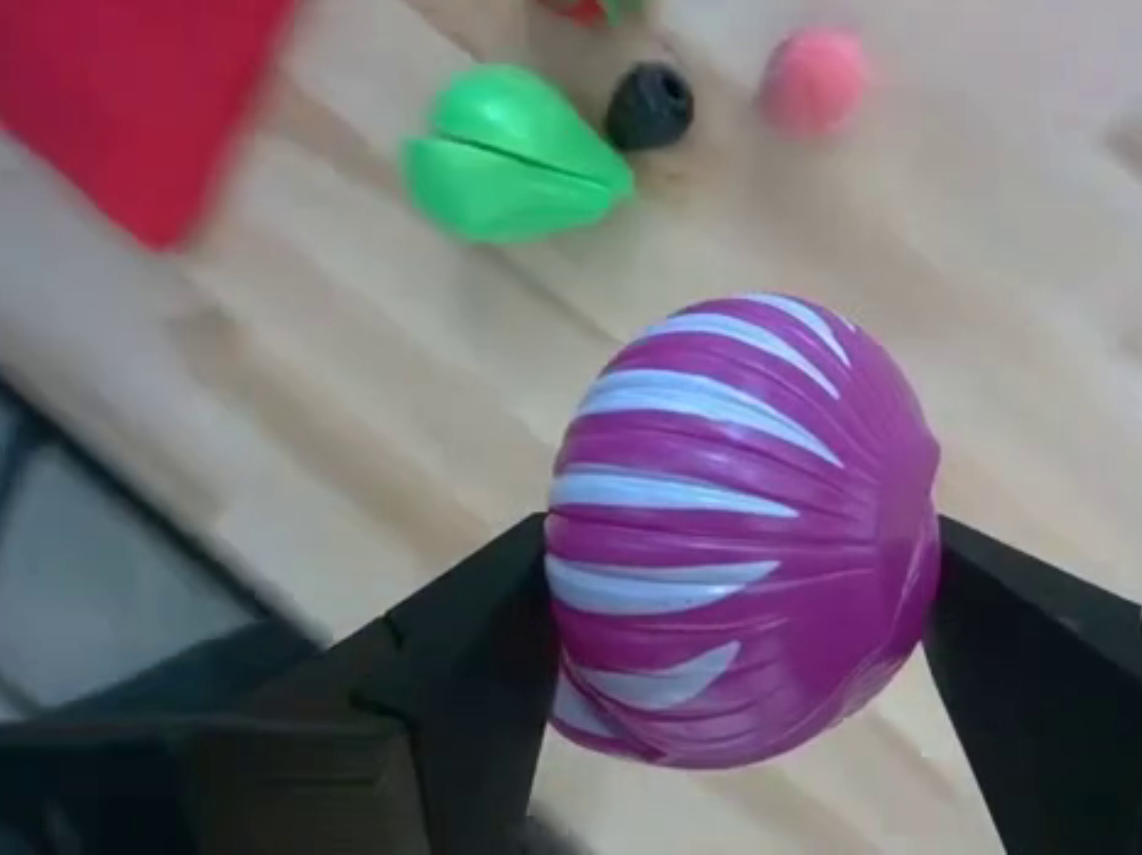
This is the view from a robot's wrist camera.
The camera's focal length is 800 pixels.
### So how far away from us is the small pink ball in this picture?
200 millimetres

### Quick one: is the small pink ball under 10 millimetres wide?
nope

